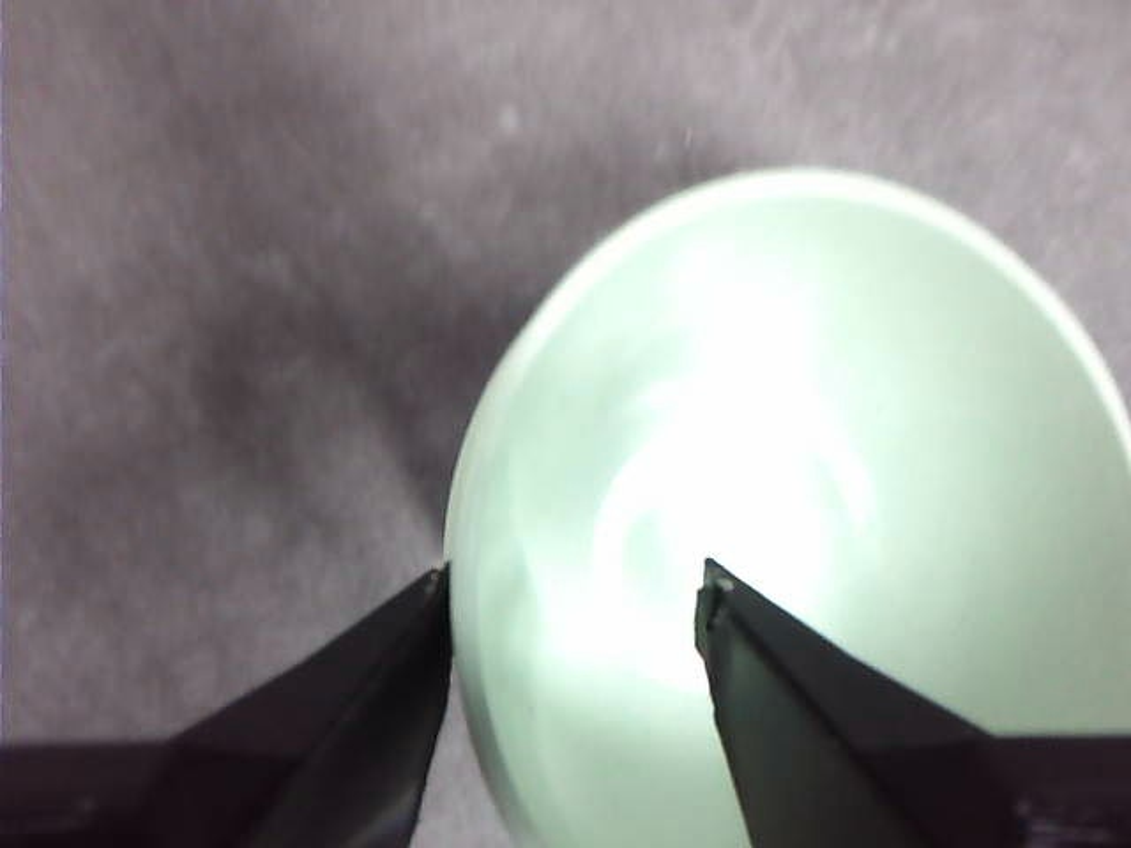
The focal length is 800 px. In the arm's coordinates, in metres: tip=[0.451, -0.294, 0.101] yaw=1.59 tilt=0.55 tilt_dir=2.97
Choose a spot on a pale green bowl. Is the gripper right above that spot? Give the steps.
Pale green bowl: at (803, 380)
Going straight down, the gripper lands at: (554, 583)
Offset right in the picture ≈ 0.061 m
Offset up in the picture ≈ 0.048 m
Picture right, in the arm's axes = (cos(yaw), sin(yaw)) = (cos(1.59), sin(1.59)) = (-0.019, 1.000)
Picture up, in the arm's axes = (-sin(yaw), cos(yaw)) = (-1.000, -0.019)
Move = offset right · picture right + offset up · picture up = 0.061 · (-0.019, 1.000) + 0.048 · (-1.000, -0.019) = (-0.049, 0.060) m
Goal = tip + move = (0.451, -0.294) + (-0.049, 0.060) = (0.402, -0.234) m
Length of the move = √((-0.049)² + 0.060²) = 0.077 m
Lined up (within 0.02 m)? 0.077 ≥ 0.02, so no
